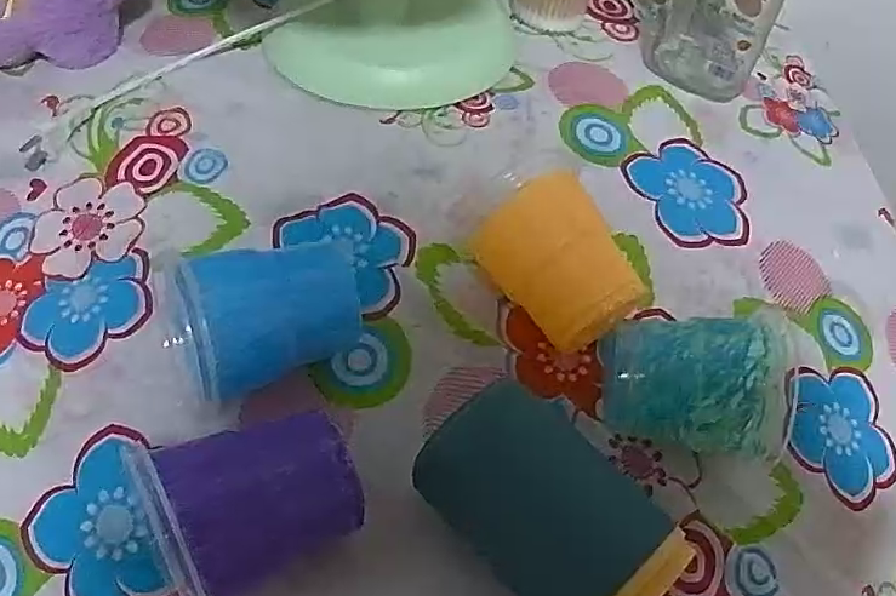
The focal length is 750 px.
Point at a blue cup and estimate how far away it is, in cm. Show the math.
Pixel: (255, 317)
Opposite edges: (171, 334), (359, 307)
Apparent size = √((359 - 171)² + (334 - 307)²) = 190 px
Real size ≈ 8.3 cm
Distance from the camera = focal length × real size / apparent size = 750 × 8.3 / 190 = 32.8 cm
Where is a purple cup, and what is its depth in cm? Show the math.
Pixel: (234, 503)
Opposite edges: (152, 536), (351, 462)
Apparent size = √((351 - 152)² + (536 - 462)²) = 212 px
Real size ≈ 8.0 cm
Distance from the camera = focal length × real size / apparent size = 750 × 8.0 / 212 = 28.3 cm
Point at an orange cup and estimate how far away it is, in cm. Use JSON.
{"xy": [544, 246], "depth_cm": 33.4}
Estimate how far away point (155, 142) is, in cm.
42.9
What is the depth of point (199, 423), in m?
0.35
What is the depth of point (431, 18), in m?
0.46
